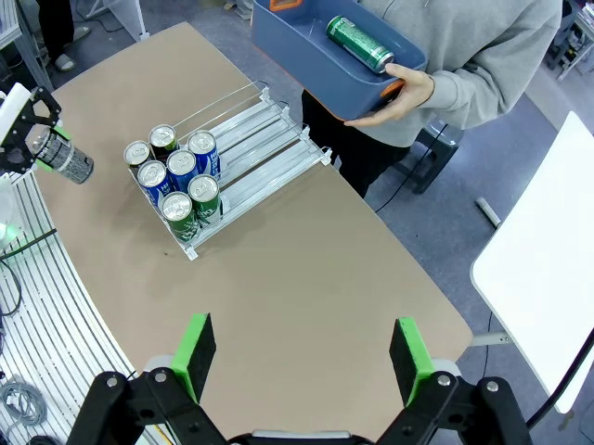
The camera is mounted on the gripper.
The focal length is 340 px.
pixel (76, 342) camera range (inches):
26
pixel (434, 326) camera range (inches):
26
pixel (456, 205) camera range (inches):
72
